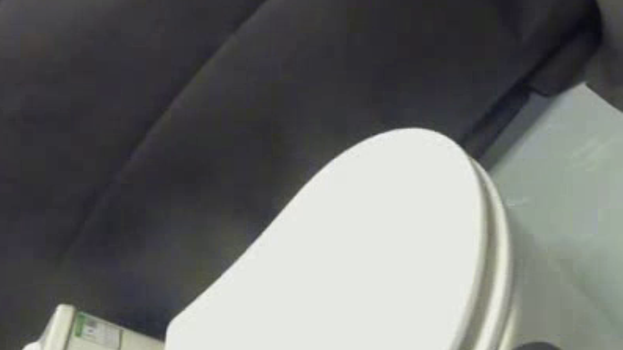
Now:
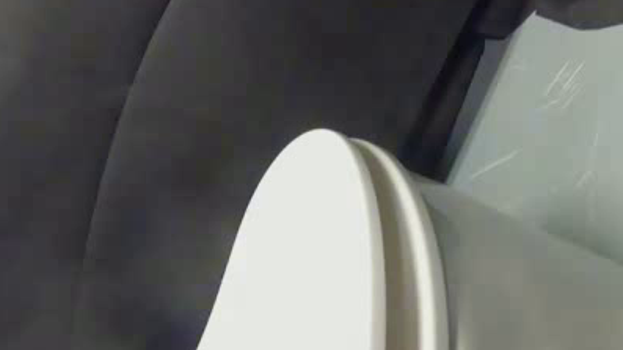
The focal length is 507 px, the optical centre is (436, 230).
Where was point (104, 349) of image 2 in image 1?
[101, 258]
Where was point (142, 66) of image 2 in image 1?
[245, 22]
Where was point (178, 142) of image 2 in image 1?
[247, 98]
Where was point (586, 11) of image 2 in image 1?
out of view
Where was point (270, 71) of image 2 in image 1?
[352, 63]
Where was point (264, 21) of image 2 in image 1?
[365, 19]
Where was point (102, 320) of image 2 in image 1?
[105, 234]
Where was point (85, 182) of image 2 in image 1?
[149, 106]
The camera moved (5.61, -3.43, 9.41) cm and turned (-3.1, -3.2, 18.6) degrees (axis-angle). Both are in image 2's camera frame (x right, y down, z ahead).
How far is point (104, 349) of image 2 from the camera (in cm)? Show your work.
Same point in image 1: (101, 258)
Lens distortion: too large to triangulate
Depth ≈ 82.4 cm
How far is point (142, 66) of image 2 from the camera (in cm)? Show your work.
Same point in image 1: (245, 22)
Lens distortion: too large to triangulate
Depth ≈ 63.6 cm
